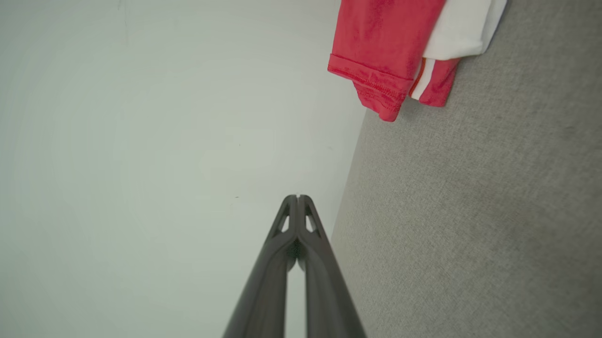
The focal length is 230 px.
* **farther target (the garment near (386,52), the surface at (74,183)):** the surface at (74,183)
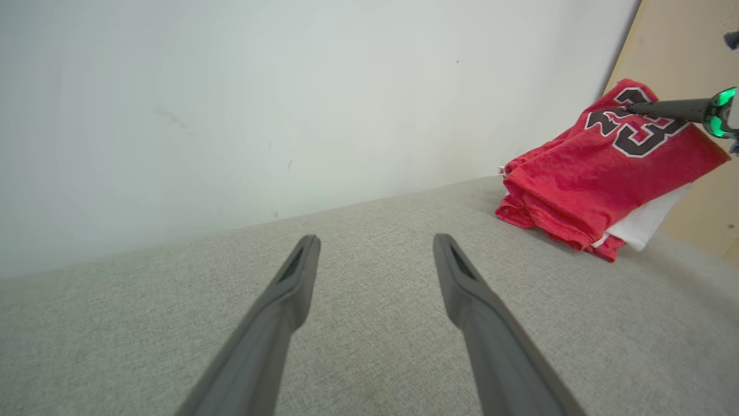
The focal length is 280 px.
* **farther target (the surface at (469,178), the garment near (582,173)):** the surface at (469,178)
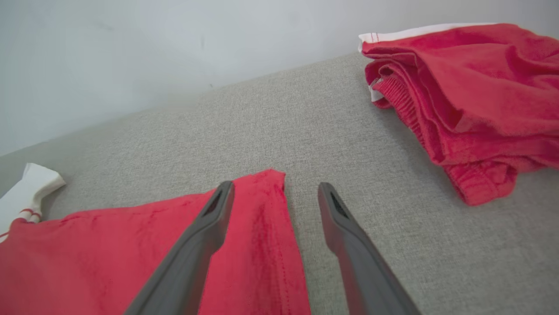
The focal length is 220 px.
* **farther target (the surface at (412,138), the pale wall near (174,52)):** the pale wall near (174,52)
